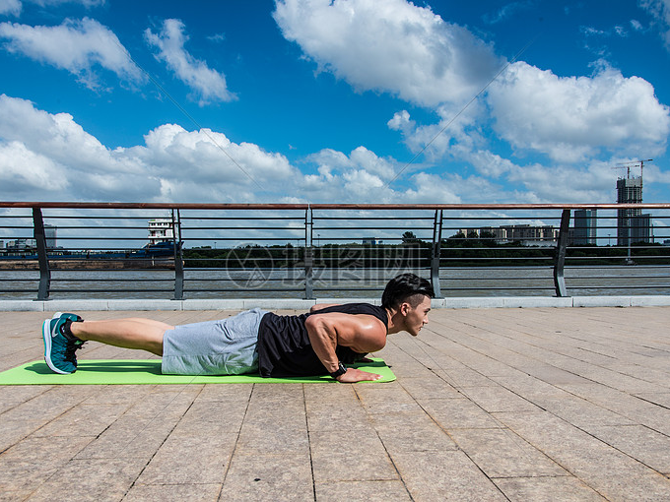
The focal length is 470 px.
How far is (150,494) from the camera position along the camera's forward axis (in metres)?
1.36

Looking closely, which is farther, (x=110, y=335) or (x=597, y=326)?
(x=597, y=326)

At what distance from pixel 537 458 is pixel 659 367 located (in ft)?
6.62

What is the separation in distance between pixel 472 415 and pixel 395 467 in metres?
0.70

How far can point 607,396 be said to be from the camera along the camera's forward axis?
97.1 inches

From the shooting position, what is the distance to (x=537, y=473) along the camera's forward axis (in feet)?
5.07

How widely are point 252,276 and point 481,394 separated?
648 centimetres

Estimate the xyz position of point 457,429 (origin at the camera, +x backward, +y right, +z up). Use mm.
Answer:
(-1957, 509, -744)

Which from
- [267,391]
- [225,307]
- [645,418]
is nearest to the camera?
[645,418]

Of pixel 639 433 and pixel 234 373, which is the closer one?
pixel 639 433

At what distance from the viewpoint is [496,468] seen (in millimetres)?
1580

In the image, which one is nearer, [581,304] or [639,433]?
[639,433]

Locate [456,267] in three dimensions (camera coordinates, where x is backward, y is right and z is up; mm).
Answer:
(-6875, 1774, -241)

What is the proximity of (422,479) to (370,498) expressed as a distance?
0.69 ft

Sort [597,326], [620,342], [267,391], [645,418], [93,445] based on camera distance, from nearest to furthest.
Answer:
1. [93,445]
2. [645,418]
3. [267,391]
4. [620,342]
5. [597,326]

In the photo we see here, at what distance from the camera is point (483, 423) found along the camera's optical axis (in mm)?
2032

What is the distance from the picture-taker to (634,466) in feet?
5.27

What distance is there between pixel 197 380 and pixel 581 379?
2.28 m

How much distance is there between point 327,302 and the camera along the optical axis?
6.30 metres

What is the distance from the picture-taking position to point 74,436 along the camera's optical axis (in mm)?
1819

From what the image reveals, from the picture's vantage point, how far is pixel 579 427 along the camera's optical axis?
1.99 m

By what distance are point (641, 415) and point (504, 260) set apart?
4.06 meters

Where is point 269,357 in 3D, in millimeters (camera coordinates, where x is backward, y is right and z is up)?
(-2793, -393, -641)
